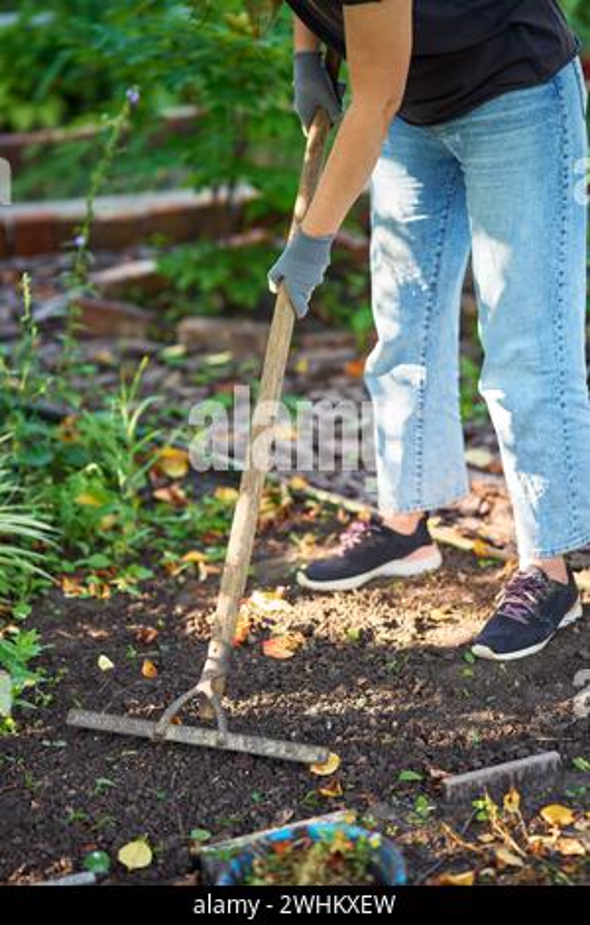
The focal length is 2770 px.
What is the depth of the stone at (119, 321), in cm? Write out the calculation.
Edges: (77, 315), (151, 324)
Physical size ≈ 27.3 cm
Apparent size = √((151 - 77)² + (324 - 315)²) = 75 px
Depth = focal length · physical size / apparent size = 2770 · 27.3 / 75 = 1008.3 cm
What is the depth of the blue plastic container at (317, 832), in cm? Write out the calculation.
Edges: (220, 871), (406, 870)
Physical size ≈ 29.3 cm
Apparent size = √((406 - 220)² + (871 - 870)²) = 186 px
Depth = focal length · physical size / apparent size = 2770 · 29.3 / 186 = 436.3 cm
